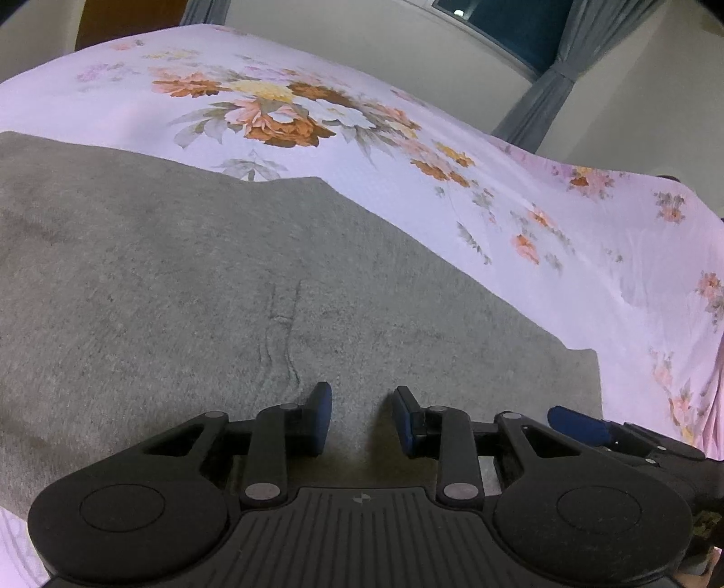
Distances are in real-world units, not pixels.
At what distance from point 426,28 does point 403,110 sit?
3.939 feet

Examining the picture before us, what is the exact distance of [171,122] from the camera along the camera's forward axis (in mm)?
264

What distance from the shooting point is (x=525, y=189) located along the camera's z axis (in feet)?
2.199

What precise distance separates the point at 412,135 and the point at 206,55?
44.3 centimetres

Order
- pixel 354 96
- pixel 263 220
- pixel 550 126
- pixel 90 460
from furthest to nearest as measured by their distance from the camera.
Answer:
pixel 550 126 > pixel 354 96 > pixel 263 220 > pixel 90 460

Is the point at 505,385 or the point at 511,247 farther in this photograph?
the point at 511,247

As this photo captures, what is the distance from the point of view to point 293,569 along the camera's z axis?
0.132ft

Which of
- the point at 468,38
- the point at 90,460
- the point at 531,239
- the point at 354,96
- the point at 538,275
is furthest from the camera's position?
the point at 468,38

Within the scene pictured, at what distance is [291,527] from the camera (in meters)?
0.051

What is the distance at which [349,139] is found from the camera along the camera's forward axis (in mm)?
390

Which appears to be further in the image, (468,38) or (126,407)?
(468,38)

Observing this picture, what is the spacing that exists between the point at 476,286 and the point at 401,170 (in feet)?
0.685

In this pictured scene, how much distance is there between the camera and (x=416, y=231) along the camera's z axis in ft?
1.002

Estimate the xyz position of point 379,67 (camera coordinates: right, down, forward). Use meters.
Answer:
(0.093, -1.293, 1.441)

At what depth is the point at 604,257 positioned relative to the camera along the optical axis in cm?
60.8

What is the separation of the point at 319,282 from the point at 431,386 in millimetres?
86

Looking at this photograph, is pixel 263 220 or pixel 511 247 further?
pixel 511 247

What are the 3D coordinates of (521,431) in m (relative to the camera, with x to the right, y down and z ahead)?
(0.045, 0.033, 0.083)

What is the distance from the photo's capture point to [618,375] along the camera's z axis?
0.341m

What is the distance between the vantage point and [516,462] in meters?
0.072

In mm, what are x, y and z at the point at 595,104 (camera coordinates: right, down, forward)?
(1454, -1297, 1424)

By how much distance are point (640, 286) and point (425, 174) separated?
559 mm

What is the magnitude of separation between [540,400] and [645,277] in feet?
2.032
